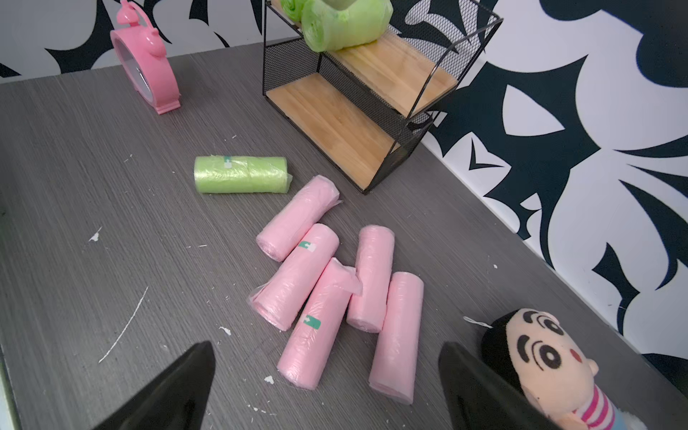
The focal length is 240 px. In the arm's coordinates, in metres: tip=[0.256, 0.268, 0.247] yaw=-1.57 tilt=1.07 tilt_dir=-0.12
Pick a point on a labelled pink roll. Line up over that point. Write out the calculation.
Labelled pink roll: pixel (392, 372)
Spot straight below the gripper: (292, 377)
Offset right in the image ≈ 0.114 m
Offset up in the image ≈ 0.006 m
Image right, in the arm's axes = (cos(yaw), sin(yaw)) = (cos(-1.57), sin(-1.57)) = (0.001, -1.000)
Image up, in the arm's axes = (-sin(yaw), cos(yaw)) = (1.000, 0.001)
Move = offset right × image right + offset up × image up = 0.114 × (0.001, -1.000) + 0.006 × (1.000, 0.001) = (0.006, -0.114) m
New position = tip + move = (0.256, 0.268) + (0.006, -0.114) = (0.262, 0.154) m
Length of the move = √(0.006² + (-0.114)²) = 0.114 m
Lined up before the move (within 0.02 m)? 0.114 ≥ 0.02, so no
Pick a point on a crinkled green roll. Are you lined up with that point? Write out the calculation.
Crinkled green roll: pixel (335, 29)
Spot straight below the gripper: (292, 377)
Offset right in the image ≈ 0.008 m
Offset up in the image ≈ 0.350 m
Image right, in the arm's axes = (cos(yaw), sin(yaw)) = (cos(-1.57), sin(-1.57)) = (0.001, -1.000)
Image up, in the arm's axes = (-sin(yaw), cos(yaw)) = (1.000, 0.001)
Move = offset right × image right + offset up × image up = 0.008 × (0.001, -1.000) + 0.350 × (1.000, 0.001) = (0.350, -0.008) m
New position = tip + move = (0.256, 0.268) + (0.350, -0.008) = (0.606, 0.260) m
Length of the move = √(0.350² + (-0.008)²) = 0.350 m
Lined up (within 0.02 m)? 0.350 ≥ 0.02, so no
